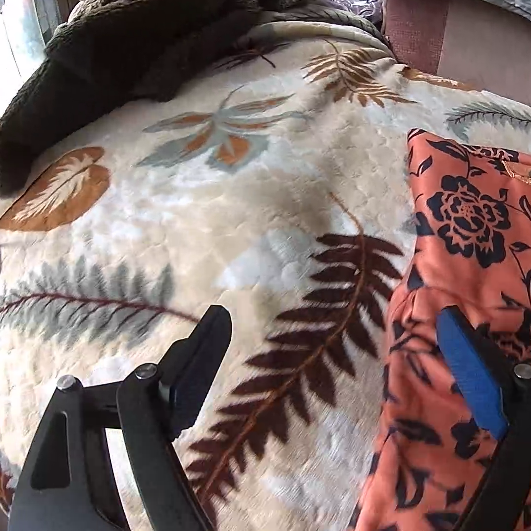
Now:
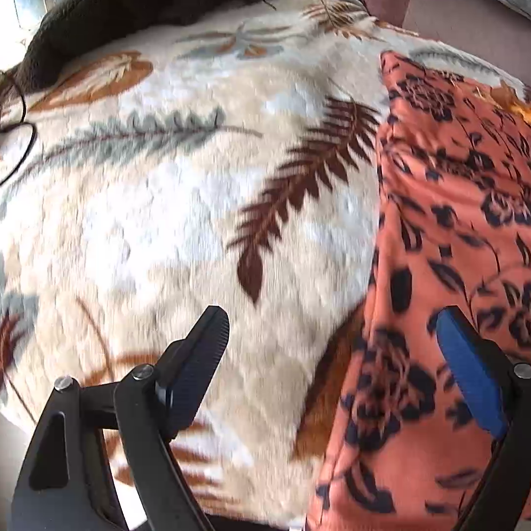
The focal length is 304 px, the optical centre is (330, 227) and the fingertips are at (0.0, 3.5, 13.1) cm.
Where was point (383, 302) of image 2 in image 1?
out of view
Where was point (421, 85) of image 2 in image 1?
[462, 197]
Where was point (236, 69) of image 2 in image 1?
[196, 194]
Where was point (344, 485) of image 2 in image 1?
out of view
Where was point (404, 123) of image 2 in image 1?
[433, 289]
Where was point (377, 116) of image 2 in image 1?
[397, 258]
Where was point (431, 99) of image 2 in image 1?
[476, 224]
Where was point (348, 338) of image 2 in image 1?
out of view
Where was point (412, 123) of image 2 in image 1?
[444, 287]
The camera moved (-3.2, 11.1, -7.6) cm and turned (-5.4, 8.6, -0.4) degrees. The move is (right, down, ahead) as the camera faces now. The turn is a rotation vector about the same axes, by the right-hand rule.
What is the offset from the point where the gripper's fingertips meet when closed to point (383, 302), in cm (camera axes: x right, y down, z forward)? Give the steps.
In image 1: out of view, so can't triangulate
Estimated depth ≈ 16.4 cm
Right of the camera ≈ 2.9 cm
Down from the camera ≈ 4.2 cm
From the fingertips = (right, down, depth) - fingertips = (2.9, 4.2, 16.4) - (0.0, 3.5, 13.1) = (2.9, 0.7, 3.3) cm
Between the fingers? no
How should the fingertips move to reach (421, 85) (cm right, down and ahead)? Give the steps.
In image 1: (462, 197)
Lens distortion: too large to triangulate
Estimated depth ≈ 28.9 cm
Right of the camera ≈ 9.6 cm
Down from the camera ≈ -15.1 cm
From the fingertips = (right, down, depth) - fingertips = (9.6, -15.1, 28.9) - (0.0, 3.5, 13.1) = (9.6, -18.6, 15.8) cm
Between the fingers? no
